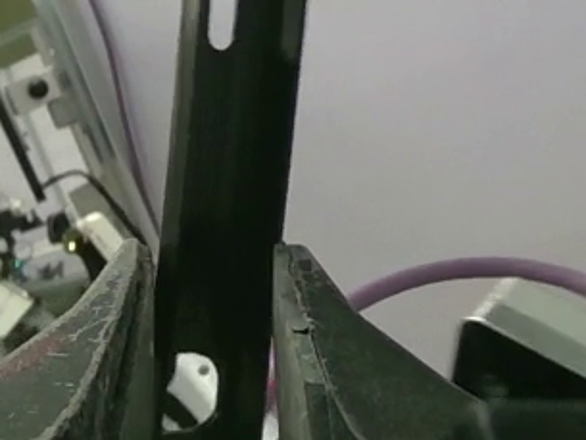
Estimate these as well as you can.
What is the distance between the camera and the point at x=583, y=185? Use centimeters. About 70.9cm
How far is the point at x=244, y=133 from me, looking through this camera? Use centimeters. About 13.6cm
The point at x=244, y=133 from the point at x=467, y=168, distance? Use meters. About 0.631m
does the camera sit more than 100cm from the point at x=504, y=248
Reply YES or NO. NO
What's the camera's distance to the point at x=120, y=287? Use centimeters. About 11.7cm
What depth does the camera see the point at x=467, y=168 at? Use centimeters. About 74.5cm
